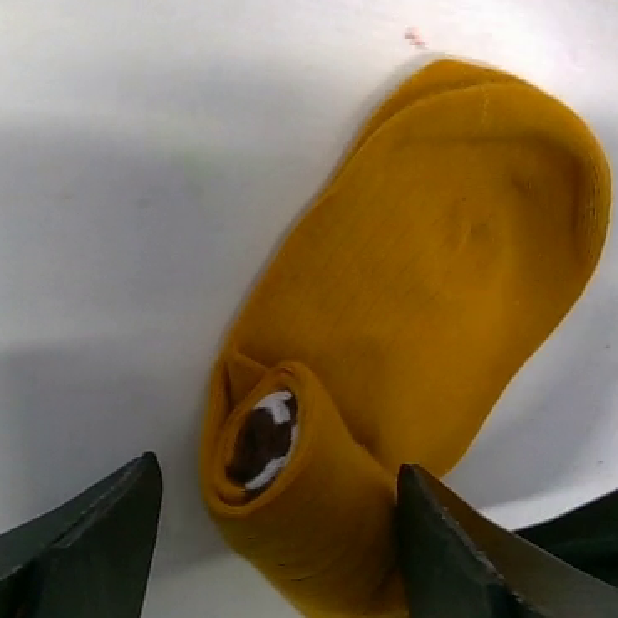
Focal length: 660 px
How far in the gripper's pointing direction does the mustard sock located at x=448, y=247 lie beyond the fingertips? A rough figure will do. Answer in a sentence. Along the tool axis, the mustard sock located at x=448, y=247 sits beyond the tool tip by 2 in.
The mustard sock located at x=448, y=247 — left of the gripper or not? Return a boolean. false
